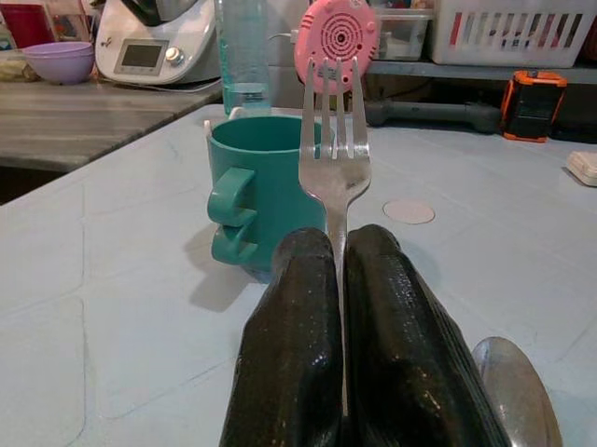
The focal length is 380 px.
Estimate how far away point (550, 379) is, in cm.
18.6
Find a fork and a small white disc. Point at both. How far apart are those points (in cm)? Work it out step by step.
Fork: at (334, 157), depth ≈ 12.9 cm
Small white disc: at (408, 210), depth ≈ 33.9 cm
Offset in the image plane ≈ 8.7 cm
Depth offset = 33.9 - 12.9 = 21.0 cm
Straight-line distance = √(offset in the image plane² + depth offset²) = √(8.7² + 21.0²) = 22.7 cm
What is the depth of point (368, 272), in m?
0.07
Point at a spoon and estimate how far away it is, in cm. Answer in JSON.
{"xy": [514, 391], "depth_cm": 15.4}
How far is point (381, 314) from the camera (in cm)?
6.2
